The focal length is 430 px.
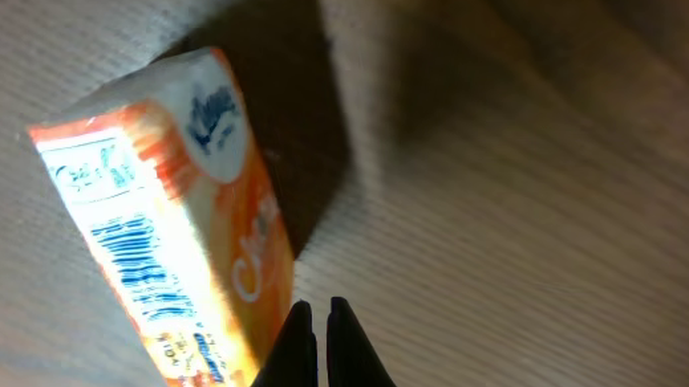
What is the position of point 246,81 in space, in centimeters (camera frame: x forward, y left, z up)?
(11.5, 2.7, 3.1)

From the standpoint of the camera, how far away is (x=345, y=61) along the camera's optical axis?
0.112 metres

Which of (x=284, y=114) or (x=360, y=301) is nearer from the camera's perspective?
(x=284, y=114)

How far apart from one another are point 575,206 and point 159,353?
0.118 m

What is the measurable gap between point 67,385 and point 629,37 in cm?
23.6

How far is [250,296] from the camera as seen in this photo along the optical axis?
3.73 inches

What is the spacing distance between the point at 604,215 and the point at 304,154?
0.090m

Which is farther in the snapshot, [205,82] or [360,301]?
[360,301]

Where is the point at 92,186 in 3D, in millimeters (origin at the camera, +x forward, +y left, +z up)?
(72, 44, 1)

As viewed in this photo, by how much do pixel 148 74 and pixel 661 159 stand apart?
13.6 centimetres

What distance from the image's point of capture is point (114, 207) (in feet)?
0.242

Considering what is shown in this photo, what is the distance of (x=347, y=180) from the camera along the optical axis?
0.420 ft

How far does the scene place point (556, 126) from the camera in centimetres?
11.9

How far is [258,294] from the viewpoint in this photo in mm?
100

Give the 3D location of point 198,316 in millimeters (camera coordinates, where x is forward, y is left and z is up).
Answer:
(85, 29, -25)

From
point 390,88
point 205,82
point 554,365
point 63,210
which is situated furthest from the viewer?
point 554,365

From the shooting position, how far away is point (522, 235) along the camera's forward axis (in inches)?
5.34

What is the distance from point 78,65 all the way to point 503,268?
0.462 ft

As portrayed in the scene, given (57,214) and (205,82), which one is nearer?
(205,82)

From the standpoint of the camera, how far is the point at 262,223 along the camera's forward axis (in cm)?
11.1

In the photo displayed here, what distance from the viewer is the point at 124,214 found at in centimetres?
7.4

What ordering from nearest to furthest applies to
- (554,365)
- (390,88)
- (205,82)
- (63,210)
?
(205,82)
(390,88)
(63,210)
(554,365)

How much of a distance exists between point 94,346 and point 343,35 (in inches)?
6.07
